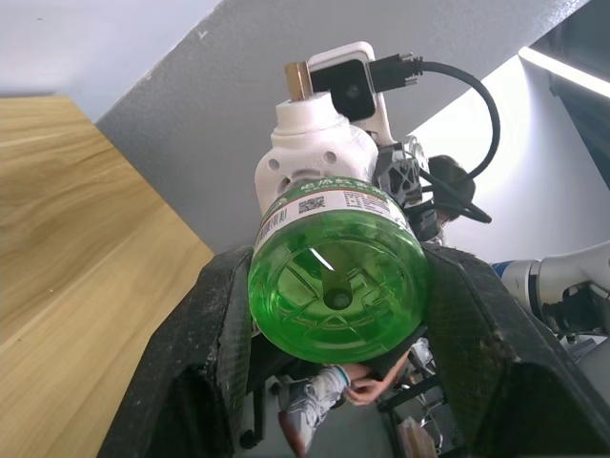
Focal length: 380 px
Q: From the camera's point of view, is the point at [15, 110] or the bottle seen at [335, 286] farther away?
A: The point at [15, 110].
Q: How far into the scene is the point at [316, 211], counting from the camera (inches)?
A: That's 3.4 in.
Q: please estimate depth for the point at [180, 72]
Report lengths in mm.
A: Roughly 693 mm.
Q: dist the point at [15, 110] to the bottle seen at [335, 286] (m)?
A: About 0.454 m apart.
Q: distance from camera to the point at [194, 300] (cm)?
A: 7.2 cm, roughly.
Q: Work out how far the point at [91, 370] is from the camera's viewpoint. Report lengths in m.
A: Somewhere near 0.287 m.
